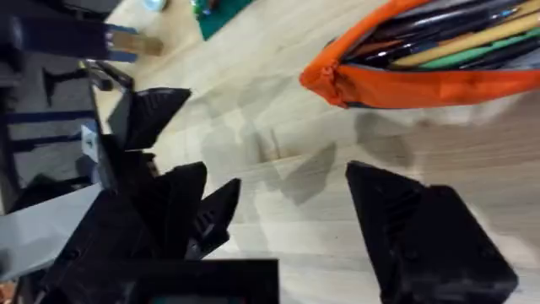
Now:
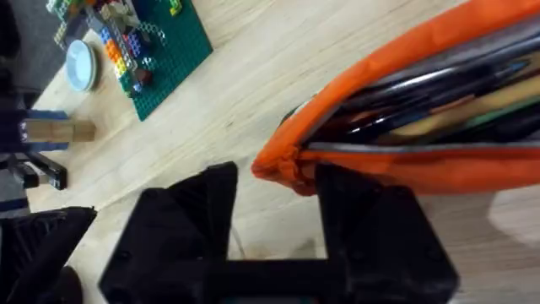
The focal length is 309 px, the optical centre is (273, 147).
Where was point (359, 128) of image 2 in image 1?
[382, 53]
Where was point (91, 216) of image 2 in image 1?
[185, 95]
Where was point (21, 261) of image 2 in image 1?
[142, 119]
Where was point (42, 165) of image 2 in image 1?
[112, 74]
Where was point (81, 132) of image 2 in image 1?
[152, 46]
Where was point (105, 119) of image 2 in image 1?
[172, 37]
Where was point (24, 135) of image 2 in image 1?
[110, 43]
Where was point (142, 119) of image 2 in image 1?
[205, 39]
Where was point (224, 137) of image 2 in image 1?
[274, 58]
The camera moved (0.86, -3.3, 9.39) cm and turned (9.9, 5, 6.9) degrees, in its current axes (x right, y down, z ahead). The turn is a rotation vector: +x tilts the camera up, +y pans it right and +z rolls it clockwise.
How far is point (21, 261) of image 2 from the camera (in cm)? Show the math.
In image 1: (142, 119)
Lens distortion: small
With the camera's turn undone = (142, 119) rotated by (-9.9, -5, -6.9) degrees = (109, 191)
Disparity in x = 109 - 21 = 88 px
Pixels from centre = 109 - 273 = -164 px
Depth = (focal length * move right - pixels from centre * move ahead) / disparity = (309 * 0.86 - (-164) * 9.39) / 88 = (265.74 - (-1539.96)) / 88 = 1805.7 / 88 = 20.5 cm
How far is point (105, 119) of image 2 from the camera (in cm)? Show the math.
In image 1: (172, 37)
Lens distortion: small
With the camera's turn undone = (172, 37) rotated by (-9.9, -5, -6.9) degrees = (137, 106)
Disparity in x = 137 - 105 = 32 px
Pixels from centre = 137 - 273 = -136 px
Depth = (focal length * move right - pixels from centre * move ahead) / disparity = (309 * 0.86 - (-136) * 9.39) / 32 = (265.74 - (-1277.04)) / 32 = 1542.78 / 32 = 48.2 cm
